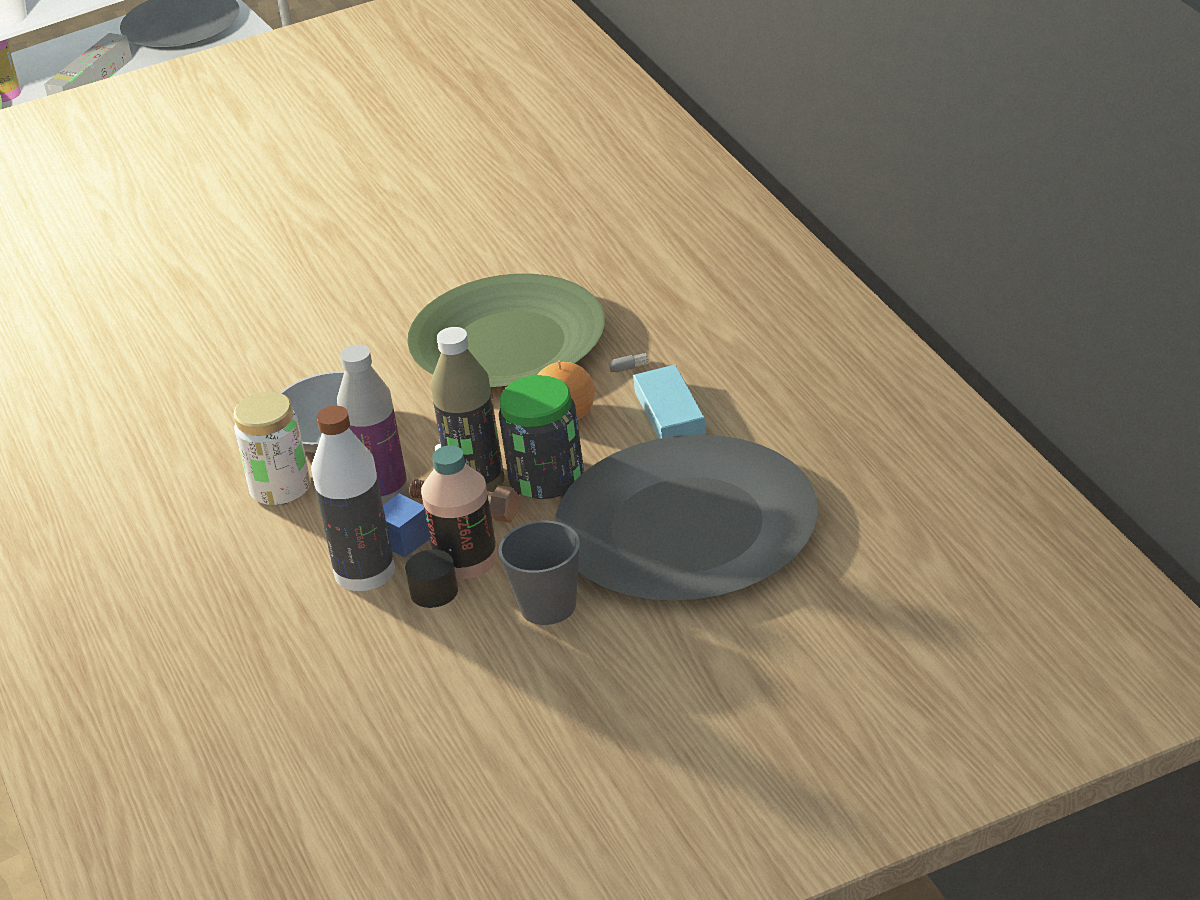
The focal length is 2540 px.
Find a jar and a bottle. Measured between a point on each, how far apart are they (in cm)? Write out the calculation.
Jar: at (271, 448), depth ≈ 258.6 cm
Bottle: at (351, 505), depth ≈ 244.7 cm
Difference in the image plane ≈ 11.0 cm
Depth difference = 258.6 − 244.7 = 13.9 cm
Straight-line distance = √(difference in the image plane² + depth difference²) = √(11.0² + 13.9²) = 17.7 cm
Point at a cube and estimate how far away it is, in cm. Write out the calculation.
Position in the image: (405, 524)
Opposite edges: (401, 495), (412, 551)
Size in pixels = √((412 − 401)² + (551 − 495)²) = 57 px
True size ≈ 5.8 cm
Depth = focal length × true size ÷ size in pixels = 2540 × 5.8 ÷ 57 = 258.5 cm
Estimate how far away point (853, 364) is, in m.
2.730
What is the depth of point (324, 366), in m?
2.832
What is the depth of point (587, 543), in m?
2.516
